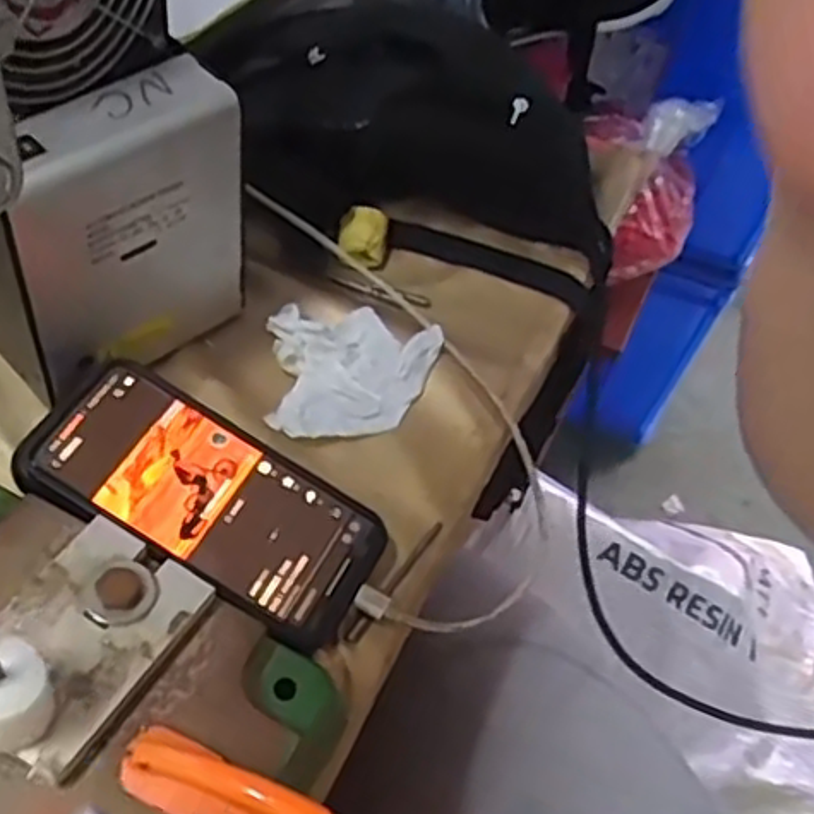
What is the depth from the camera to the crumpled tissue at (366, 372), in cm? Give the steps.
Opposite edges: (273, 349), (443, 349)
True size across the line of sight ≈ 9.2 cm
Apparent size = 443 - 273 = 170 px
Focal length ≈ 950 px
Depth = focal length * true size / apparent size = 950 * 9.2 / 170 = 51.4 cm
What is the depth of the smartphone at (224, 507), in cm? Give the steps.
Opposite edges: (47, 418), (356, 597)
True size across the line of sight ≈ 16.9 cm
Apparent size = sqrt((356 - 47)^2 + (597 - 418)^2) = 357 px
Depth = focal length * true size / apparent size = 950 * 16.9 / 357 = 45.0 cm
